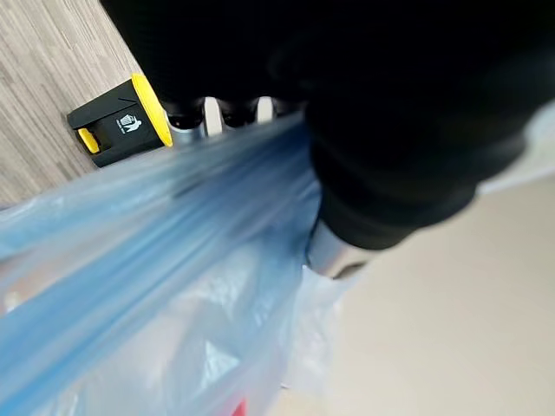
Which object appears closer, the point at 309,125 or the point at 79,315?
the point at 309,125

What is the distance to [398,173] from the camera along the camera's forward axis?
0.057m

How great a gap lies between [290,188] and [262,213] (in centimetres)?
1.7

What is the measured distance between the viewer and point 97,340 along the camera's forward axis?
0.353 ft

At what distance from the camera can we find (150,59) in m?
0.088

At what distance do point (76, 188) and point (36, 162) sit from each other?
105.5cm

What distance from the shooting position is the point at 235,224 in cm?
11.9

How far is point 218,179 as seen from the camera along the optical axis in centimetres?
11.6

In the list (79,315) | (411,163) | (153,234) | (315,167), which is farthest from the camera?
(79,315)

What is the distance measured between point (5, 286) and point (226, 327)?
0.088 meters

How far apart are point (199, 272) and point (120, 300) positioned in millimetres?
40

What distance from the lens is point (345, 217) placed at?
77 mm

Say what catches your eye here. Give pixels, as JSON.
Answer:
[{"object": "stretched bag", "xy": [174, 261]}]

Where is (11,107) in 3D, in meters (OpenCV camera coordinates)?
(-0.871, -0.372, 0.861)

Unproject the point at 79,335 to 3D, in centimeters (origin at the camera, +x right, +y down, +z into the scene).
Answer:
(-7.5, 4.1, 9.9)

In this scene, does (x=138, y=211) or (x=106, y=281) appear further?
(x=106, y=281)

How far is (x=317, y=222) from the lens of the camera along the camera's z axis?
0.324 feet

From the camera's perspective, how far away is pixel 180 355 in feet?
0.458
